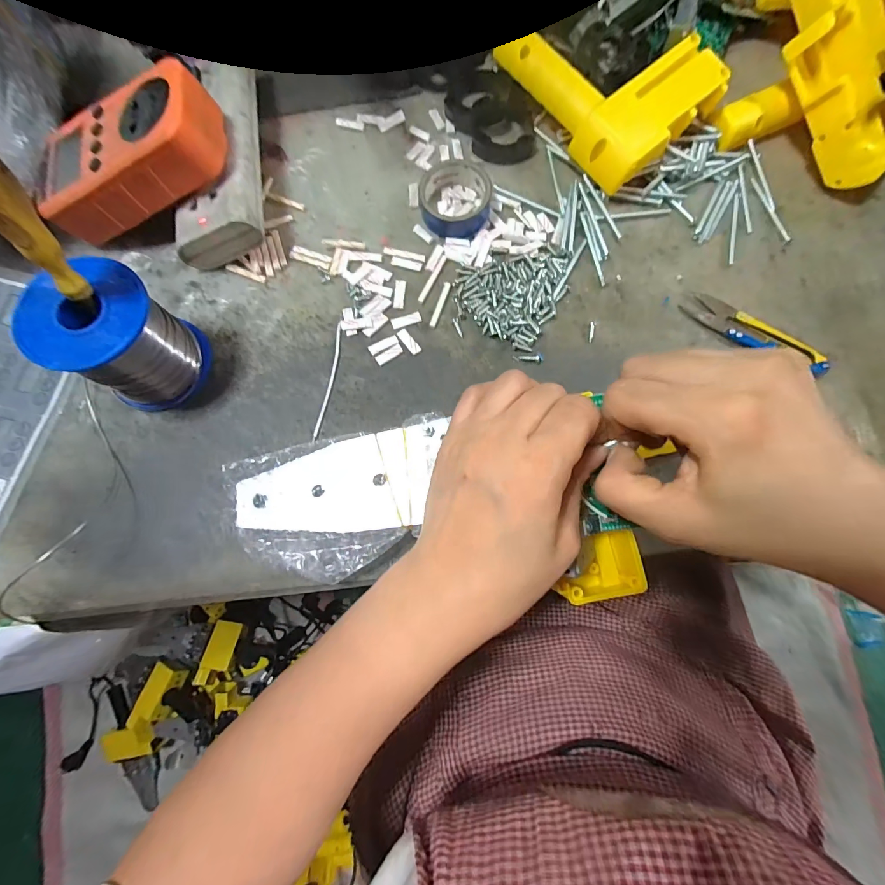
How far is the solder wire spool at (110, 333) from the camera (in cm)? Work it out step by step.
Endpoints: (22, 291), (210, 372)
Real size ~ 12.1 cm
Apparent size = sqrt((210 - 22)**2 + (372 - 291)**2) = 205 px
Focal length ~ 380 px
Depth = focal length * real size / apparent size = 380 * 12.1 / 205 = 22.4 cm
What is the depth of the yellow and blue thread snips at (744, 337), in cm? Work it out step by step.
Endpoints: (684, 301), (827, 371)
Real size ~ 11.2 cm
Apparent size = sqrt((827 - 684)**2 + (371 - 301)**2) = 159 px
Depth = focal length * real size / apparent size = 380 * 11.2 / 159 = 26.8 cm
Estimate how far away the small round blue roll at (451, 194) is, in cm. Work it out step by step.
Endpoints: (455, 159), (455, 238)
Real size ~ 5.9 cm
Apparent size = 238 - 159 = 79 px
Depth = focal length * real size / apparent size = 380 * 5.9 / 79 = 28.4 cm
